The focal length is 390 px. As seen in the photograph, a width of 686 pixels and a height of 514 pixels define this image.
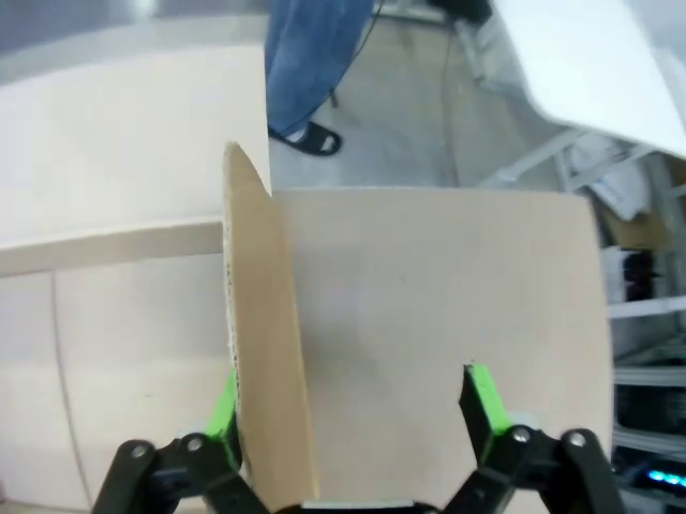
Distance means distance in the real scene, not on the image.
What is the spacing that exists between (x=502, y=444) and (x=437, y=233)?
32.1cm

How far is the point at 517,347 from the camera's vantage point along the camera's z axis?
39.5 cm

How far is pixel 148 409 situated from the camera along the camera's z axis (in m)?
0.305

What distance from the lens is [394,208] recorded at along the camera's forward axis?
0.390 m

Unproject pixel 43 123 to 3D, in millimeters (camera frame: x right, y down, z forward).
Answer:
(-223, -105, 214)

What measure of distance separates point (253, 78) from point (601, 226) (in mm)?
1669

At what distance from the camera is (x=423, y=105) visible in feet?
4.748

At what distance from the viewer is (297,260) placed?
36.0 centimetres

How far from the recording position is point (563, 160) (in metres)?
1.459

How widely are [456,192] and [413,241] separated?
8.0 cm

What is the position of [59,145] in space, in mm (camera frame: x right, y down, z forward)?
(-206, -87, 219)

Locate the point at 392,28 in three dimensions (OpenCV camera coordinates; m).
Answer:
(0.218, -1.050, 1.495)

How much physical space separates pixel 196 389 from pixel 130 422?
0.247 feet

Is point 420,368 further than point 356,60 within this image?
No

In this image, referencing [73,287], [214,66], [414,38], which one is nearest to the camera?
[214,66]

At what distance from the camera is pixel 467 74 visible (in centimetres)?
152.7

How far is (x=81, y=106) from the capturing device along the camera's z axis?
0.725 ft

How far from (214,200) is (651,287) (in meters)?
1.942

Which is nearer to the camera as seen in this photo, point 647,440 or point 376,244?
point 376,244

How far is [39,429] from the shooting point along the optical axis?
0.898 ft

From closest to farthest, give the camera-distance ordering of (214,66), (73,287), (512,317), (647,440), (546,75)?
(214,66), (73,287), (512,317), (546,75), (647,440)

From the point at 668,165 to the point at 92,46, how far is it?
2989 millimetres

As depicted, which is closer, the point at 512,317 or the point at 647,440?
the point at 512,317
